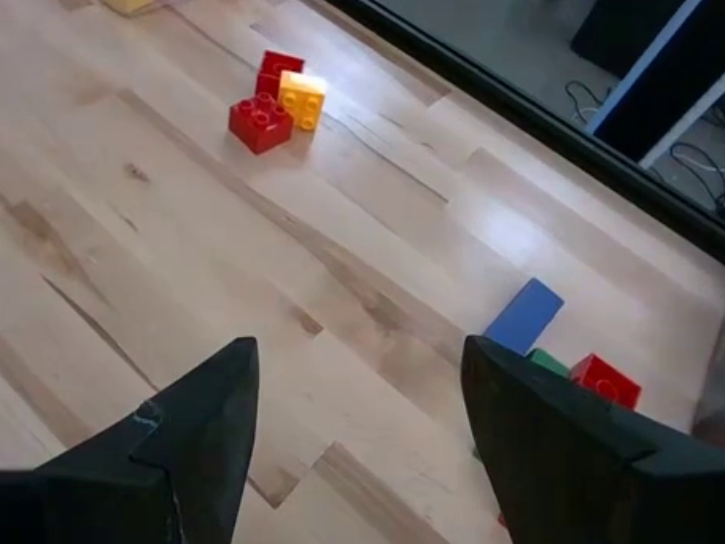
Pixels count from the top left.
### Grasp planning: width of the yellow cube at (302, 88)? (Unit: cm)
About 3.0 centimeters.

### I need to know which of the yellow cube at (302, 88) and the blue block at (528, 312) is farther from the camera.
It's the yellow cube.

